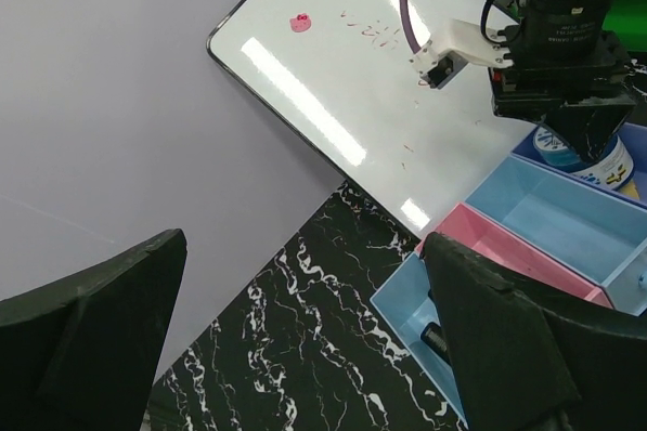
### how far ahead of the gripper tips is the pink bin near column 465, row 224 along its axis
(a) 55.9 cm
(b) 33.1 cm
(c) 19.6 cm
(c)

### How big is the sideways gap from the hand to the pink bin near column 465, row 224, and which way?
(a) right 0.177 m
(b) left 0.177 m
(a)

